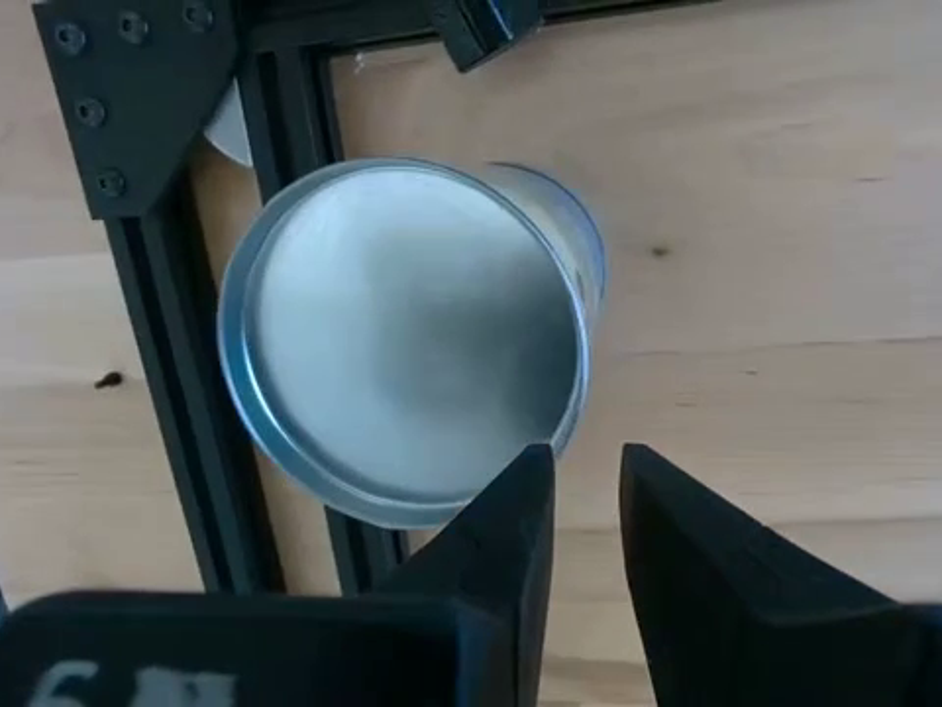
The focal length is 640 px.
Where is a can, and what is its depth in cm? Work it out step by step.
Location: (415, 277)
Endpoints: (401, 527), (418, 159)
Size in the image = √((418 − 401)² + (527 − 159)²) = 368 px
Real size ≈ 6.9 cm
Distance = focal length × real size / size in the image = 640 × 6.9 / 368 = 12.0 cm
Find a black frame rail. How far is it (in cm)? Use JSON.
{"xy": [122, 46], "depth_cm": 17.7}
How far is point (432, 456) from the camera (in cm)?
12.8
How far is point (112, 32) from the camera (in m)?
0.177
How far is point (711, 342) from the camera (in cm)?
20.1
